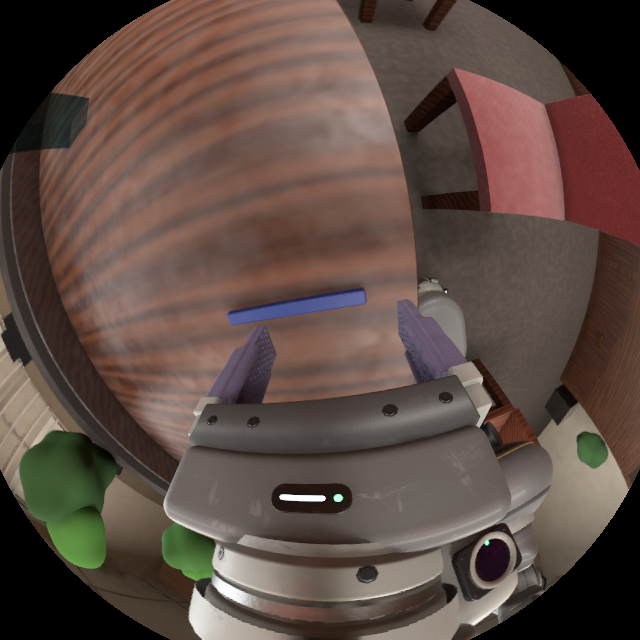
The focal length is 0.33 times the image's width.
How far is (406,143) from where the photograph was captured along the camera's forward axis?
25.74 inches

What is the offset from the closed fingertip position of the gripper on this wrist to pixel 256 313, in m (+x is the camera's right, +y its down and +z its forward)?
(-0.071, -0.013, 0.048)

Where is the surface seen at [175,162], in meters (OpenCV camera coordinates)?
(-0.146, -0.159, 0.137)

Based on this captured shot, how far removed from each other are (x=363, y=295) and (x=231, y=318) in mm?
133

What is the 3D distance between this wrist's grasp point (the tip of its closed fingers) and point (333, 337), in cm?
7.0

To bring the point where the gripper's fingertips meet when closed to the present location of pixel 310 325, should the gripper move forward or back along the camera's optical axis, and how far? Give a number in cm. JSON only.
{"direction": "forward", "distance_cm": 6.3}

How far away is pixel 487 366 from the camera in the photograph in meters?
1.199

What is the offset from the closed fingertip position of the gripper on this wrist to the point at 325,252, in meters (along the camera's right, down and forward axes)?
(-0.004, -0.066, 0.028)

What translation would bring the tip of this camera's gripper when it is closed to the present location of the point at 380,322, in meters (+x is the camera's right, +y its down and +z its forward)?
(0.052, -0.004, 0.058)

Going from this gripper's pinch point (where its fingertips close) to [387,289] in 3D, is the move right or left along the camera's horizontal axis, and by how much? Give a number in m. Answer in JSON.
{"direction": "right", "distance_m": 0.055}

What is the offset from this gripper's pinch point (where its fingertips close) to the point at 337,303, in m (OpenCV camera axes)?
(0.007, -0.022, 0.040)

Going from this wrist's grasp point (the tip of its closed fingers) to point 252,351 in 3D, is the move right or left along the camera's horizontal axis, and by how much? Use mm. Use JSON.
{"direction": "left", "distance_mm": 50}

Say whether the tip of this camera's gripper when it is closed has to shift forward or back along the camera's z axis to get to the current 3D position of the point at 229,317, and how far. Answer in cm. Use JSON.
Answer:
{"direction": "forward", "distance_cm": 5.2}

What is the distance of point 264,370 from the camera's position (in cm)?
13.6

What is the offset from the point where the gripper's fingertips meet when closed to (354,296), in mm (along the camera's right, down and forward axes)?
(22, -28, 36)

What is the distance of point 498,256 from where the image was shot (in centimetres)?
84.6

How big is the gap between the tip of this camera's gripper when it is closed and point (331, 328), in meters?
0.064

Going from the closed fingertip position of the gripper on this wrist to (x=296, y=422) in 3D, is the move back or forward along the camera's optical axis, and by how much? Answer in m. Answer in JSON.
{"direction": "back", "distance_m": 0.094}

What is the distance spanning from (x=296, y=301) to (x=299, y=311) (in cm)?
1.0
